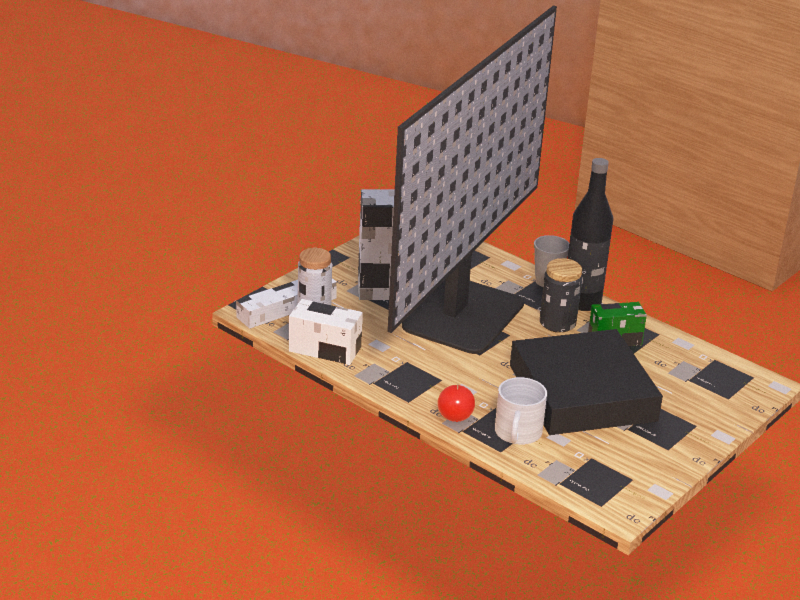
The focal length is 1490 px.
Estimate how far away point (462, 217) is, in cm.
265.2
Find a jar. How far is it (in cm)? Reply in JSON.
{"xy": [315, 276], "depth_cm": 270.2}
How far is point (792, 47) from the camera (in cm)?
431.1
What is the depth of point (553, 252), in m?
2.938
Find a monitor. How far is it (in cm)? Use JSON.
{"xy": [467, 190], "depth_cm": 263.6}
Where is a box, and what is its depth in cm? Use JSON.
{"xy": [325, 331], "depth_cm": 264.4}
